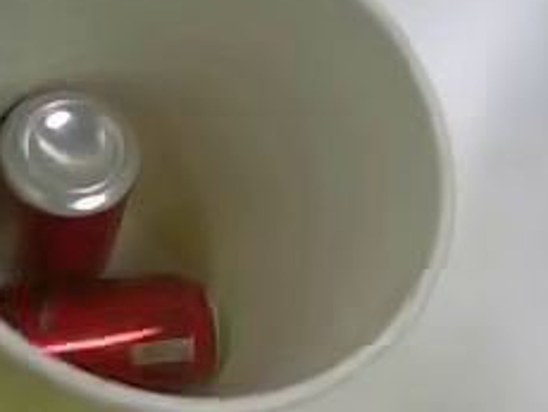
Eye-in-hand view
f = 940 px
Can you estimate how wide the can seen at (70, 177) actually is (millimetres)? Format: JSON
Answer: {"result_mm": 57}
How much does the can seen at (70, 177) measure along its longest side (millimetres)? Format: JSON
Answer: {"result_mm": 92}
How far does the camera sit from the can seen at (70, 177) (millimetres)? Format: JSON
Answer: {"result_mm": 415}
